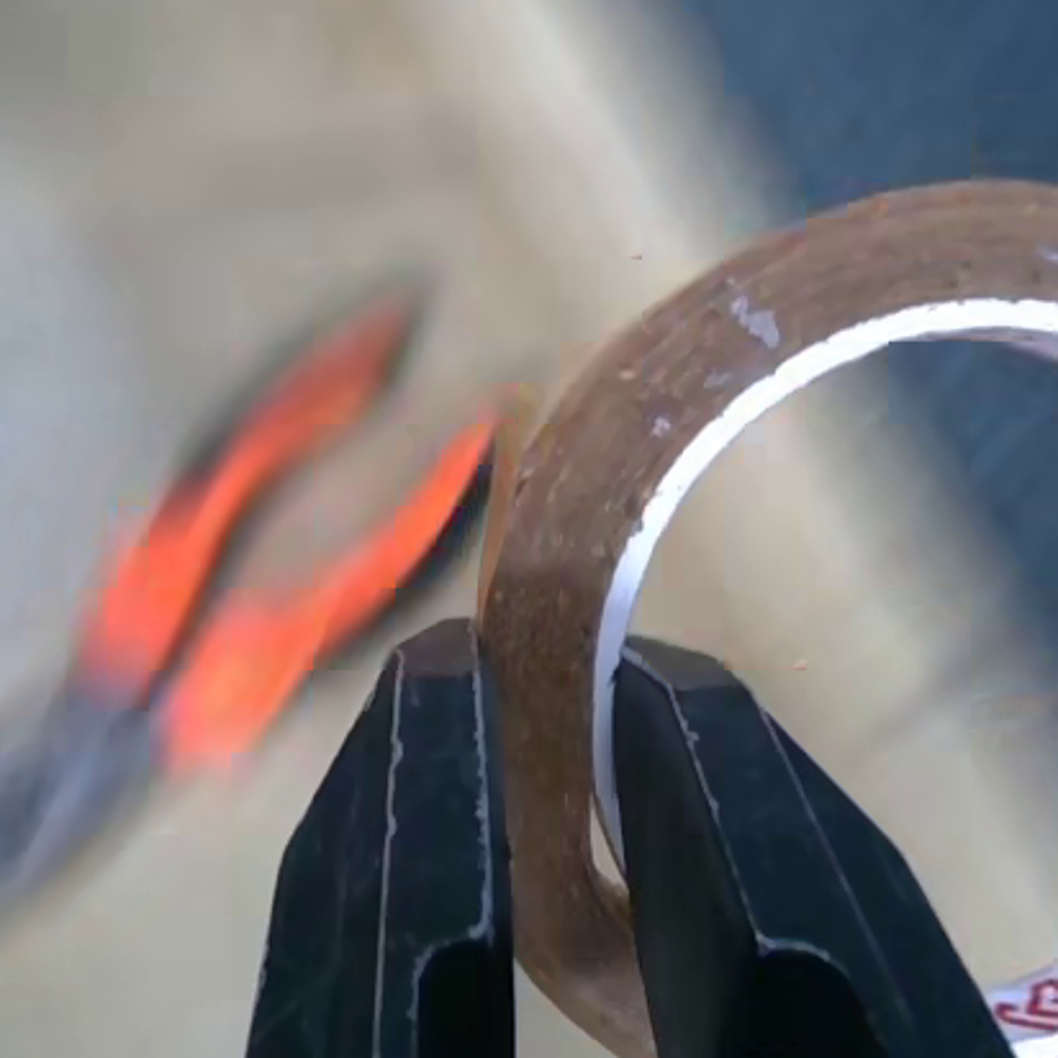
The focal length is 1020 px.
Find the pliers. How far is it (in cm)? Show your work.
Position in the image: (188, 663)
Opposite edges: (116, 562), (271, 723)
Span in the image = √((271 - 116)² + (723 - 562)²) = 223 px
Physical span ≈ 4.2 cm
Depth = focal length × physical span / span in the image = 1020 × 4.2 / 223 = 19.2 cm
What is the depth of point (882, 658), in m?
0.261
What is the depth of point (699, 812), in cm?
7.0
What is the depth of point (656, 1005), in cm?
7.8
